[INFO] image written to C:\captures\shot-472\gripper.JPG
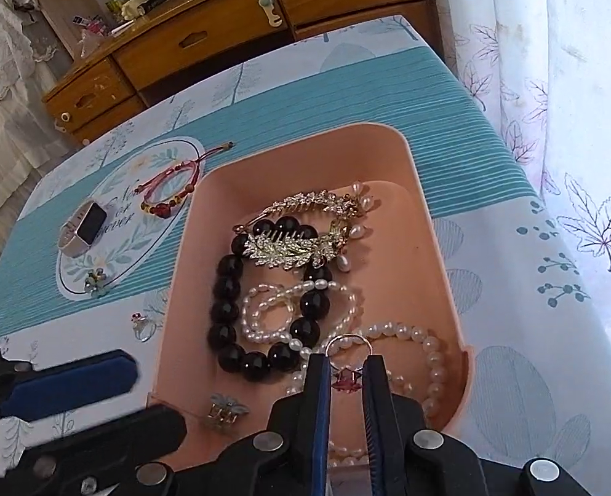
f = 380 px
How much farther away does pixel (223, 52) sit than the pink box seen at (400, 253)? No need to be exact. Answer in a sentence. Pixel (223, 52) is 699 mm farther back.
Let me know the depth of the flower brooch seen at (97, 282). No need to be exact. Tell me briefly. Roughly 280 mm from the viewpoint.
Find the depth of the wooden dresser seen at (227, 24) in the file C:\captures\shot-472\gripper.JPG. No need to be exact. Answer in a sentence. It's 831 mm away.
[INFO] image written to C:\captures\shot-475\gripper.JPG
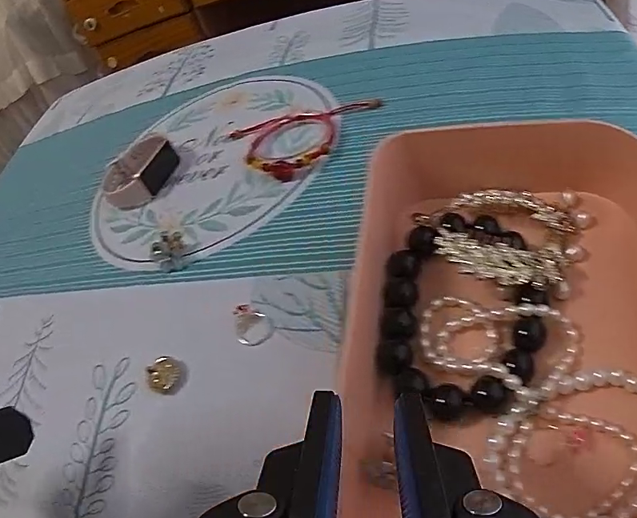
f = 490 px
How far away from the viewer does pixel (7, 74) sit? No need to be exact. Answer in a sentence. It's 1098 mm away.
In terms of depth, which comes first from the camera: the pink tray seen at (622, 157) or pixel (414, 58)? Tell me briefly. the pink tray seen at (622, 157)
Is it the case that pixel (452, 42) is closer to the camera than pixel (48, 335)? no
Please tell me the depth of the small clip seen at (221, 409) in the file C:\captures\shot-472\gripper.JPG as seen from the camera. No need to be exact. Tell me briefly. Looks like 174 mm.
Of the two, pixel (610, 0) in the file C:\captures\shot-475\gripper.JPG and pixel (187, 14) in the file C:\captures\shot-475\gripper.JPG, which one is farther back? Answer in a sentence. Pixel (187, 14) in the file C:\captures\shot-475\gripper.JPG is deeper.
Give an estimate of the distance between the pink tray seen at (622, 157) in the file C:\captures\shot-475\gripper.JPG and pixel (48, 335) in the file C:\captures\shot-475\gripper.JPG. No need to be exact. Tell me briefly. Close to 352 mm.
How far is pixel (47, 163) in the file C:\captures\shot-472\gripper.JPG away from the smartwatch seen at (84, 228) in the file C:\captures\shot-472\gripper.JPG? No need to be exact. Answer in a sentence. They're about 1087 mm apart.
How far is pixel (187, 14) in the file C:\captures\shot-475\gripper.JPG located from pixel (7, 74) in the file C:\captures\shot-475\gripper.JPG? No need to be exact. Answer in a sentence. The distance is about 571 mm.
